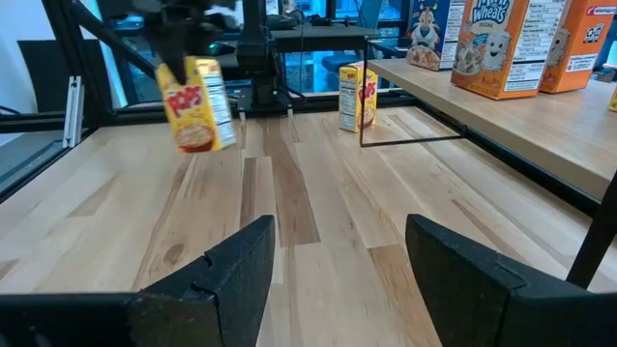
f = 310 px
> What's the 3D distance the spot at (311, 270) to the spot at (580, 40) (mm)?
Measured in 3D, the distance from the spot at (311, 270) to the spot at (580, 40) is 315 millimeters.
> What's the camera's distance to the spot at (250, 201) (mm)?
The spot at (250, 201) appears at a camera distance of 412 millimeters.
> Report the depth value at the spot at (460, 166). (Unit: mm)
From the viewpoint of this photo, the spot at (460, 166) is 483 millimeters away.
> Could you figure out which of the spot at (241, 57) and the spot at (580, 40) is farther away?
Of the spot at (241, 57) and the spot at (580, 40), the more remote from the camera is the spot at (241, 57).
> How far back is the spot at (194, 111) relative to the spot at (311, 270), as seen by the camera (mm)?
From the viewpoint, the spot at (194, 111) is farther than the spot at (311, 270) by approximately 125 millimeters.
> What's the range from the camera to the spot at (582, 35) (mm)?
Seen from the camera, the spot at (582, 35) lies at a depth of 262 millimeters.
